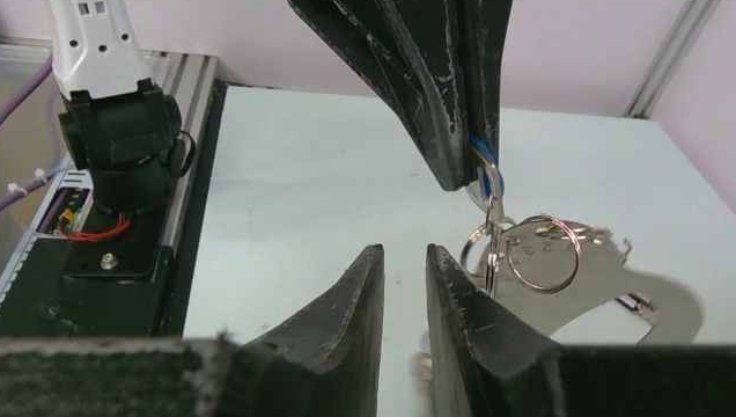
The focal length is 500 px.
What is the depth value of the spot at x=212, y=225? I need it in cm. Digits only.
53

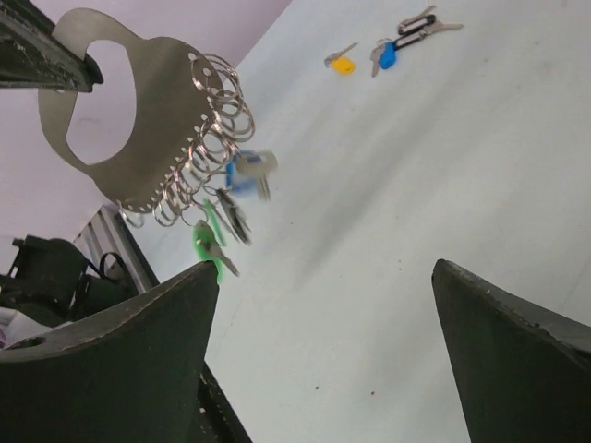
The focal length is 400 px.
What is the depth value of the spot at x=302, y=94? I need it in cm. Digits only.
57

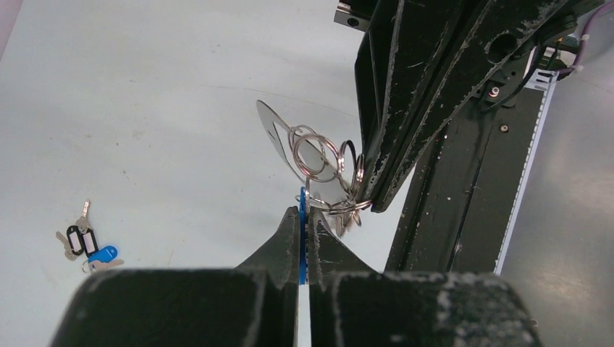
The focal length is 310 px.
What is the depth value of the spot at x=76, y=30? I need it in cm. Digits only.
52

